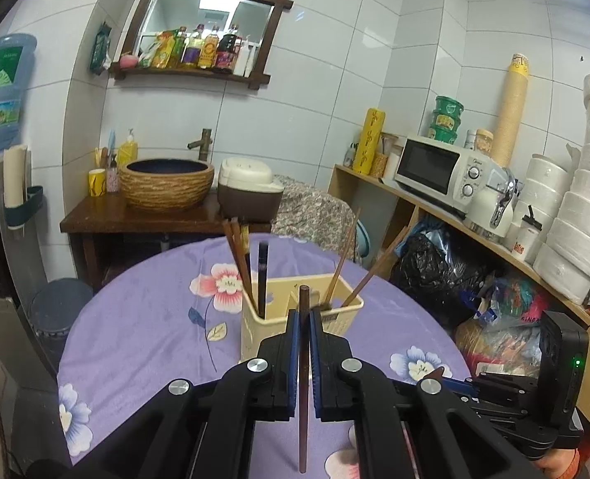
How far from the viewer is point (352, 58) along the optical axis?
1.155 meters

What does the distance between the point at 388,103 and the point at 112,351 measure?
1.614 m

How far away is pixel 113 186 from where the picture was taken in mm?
881

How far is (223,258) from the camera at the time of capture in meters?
0.608

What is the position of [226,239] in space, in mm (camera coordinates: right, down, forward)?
(-180, -1, 649)

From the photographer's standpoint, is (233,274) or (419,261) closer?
(233,274)

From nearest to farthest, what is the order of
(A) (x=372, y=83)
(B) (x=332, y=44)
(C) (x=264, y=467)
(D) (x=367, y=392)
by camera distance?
(D) (x=367, y=392), (C) (x=264, y=467), (B) (x=332, y=44), (A) (x=372, y=83)

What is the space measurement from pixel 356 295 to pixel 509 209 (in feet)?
2.324

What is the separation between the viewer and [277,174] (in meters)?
1.292

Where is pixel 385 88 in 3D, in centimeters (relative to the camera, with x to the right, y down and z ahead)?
(53.9, -93.5, 128.4)

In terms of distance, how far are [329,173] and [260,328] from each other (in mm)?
1318

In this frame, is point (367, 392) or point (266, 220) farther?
point (266, 220)

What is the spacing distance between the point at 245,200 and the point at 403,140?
2.785 feet

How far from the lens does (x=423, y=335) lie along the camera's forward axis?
49.2 centimetres

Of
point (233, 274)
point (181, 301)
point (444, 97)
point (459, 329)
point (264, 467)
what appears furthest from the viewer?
point (444, 97)

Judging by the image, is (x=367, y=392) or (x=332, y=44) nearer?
(x=367, y=392)

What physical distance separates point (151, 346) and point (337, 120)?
54.11 inches

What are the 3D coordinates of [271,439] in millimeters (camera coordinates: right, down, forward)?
(-33, 254, 249)

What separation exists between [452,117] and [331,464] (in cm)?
127.7

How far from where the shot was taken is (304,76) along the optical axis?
3.708ft

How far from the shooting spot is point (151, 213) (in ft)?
2.565

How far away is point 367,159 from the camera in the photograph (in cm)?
124.5

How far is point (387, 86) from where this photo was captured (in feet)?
4.137
